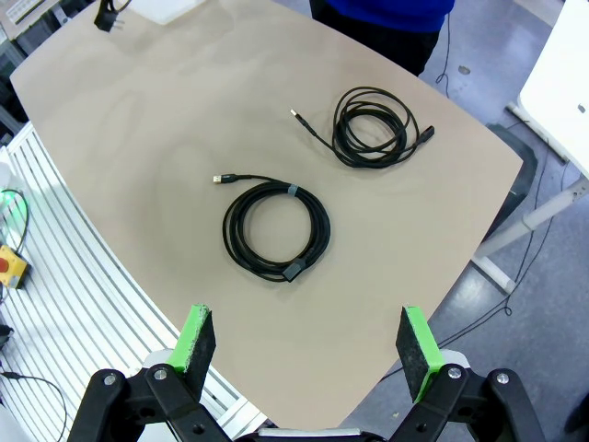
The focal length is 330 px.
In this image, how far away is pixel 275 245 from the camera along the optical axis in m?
0.469

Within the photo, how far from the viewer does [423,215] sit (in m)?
0.477

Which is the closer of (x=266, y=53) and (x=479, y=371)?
(x=266, y=53)

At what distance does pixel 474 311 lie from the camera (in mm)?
1260

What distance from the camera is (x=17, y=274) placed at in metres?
0.576

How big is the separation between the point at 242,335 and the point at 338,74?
0.475m

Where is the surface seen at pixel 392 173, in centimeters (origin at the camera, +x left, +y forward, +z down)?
(-15.0, 49.9, -8.8)

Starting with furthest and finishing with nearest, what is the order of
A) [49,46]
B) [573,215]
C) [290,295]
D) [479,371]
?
1. [573,215]
2. [479,371]
3. [49,46]
4. [290,295]

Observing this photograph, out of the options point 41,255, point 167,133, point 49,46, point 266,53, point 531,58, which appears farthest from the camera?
point 531,58

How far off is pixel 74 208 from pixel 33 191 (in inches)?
7.23

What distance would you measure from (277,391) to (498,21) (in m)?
2.851

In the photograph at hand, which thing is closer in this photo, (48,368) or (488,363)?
(48,368)

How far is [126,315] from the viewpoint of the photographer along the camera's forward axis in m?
0.584

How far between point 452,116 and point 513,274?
1121 millimetres

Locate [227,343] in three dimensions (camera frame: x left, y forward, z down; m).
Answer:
(0.093, 0.428, 0.154)

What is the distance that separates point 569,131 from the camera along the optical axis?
54.0 centimetres

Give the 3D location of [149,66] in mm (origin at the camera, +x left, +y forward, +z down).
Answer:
(309, 594, -343)

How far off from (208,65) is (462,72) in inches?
68.50

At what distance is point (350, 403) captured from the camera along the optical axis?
39.8 cm

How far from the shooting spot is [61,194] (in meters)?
0.672

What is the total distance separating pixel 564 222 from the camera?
1356mm

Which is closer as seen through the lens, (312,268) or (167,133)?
(312,268)

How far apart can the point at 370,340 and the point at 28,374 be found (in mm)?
757
